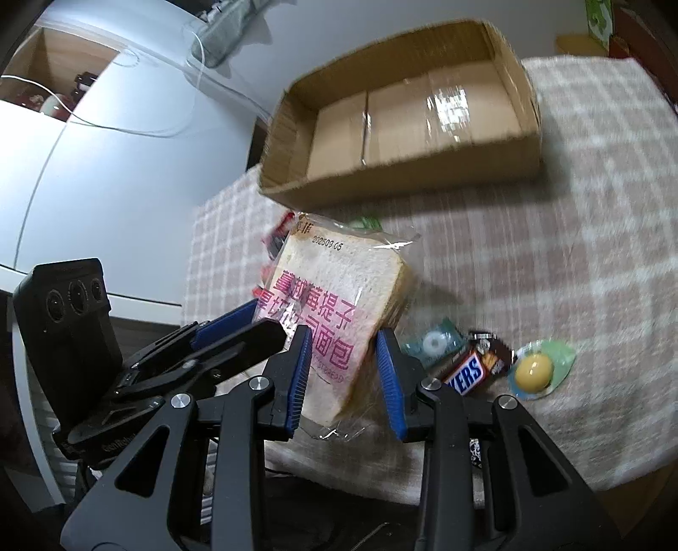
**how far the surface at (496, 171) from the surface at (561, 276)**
9.0 cm

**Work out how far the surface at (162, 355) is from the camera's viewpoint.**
14.1 cm

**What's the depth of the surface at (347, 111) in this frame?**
28.1 cm

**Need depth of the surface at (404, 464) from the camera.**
16.9 cm

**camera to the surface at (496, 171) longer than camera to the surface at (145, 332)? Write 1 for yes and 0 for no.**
0

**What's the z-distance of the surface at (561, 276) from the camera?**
13.6 cm

